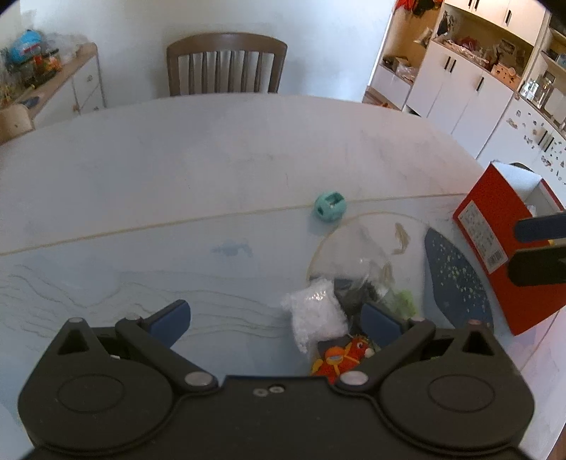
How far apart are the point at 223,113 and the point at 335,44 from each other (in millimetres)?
963

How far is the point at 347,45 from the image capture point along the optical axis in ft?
3.160

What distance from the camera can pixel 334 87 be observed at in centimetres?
115.8

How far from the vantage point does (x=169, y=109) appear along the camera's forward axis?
0.382 metres

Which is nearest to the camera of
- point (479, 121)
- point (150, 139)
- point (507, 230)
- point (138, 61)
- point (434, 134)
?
point (507, 230)

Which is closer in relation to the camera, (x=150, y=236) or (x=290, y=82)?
(x=150, y=236)

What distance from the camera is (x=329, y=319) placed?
19.9 cm

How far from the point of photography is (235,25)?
2.568 ft

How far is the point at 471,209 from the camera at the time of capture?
0.297 m

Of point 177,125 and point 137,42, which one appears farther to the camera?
point 137,42

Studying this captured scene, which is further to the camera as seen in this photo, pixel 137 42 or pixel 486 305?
pixel 137 42

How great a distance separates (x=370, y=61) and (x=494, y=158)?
1.315 meters

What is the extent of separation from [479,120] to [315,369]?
2326 mm

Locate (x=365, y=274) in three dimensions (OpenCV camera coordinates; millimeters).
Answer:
(86, 32, 252)

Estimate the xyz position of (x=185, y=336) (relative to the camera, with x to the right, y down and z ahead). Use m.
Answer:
(-0.074, 0.074, 0.190)

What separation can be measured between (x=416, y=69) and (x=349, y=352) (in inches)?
113.94

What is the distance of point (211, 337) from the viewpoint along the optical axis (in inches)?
7.64

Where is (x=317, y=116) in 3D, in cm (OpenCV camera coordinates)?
(6.8, -22.5, 43.3)

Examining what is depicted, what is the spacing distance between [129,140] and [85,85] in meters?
0.646

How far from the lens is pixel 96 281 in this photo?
7.85 inches

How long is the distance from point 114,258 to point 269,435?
0.236 m

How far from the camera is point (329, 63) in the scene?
3.388ft

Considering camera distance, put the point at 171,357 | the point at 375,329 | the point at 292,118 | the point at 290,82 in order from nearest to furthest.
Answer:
the point at 171,357, the point at 375,329, the point at 292,118, the point at 290,82
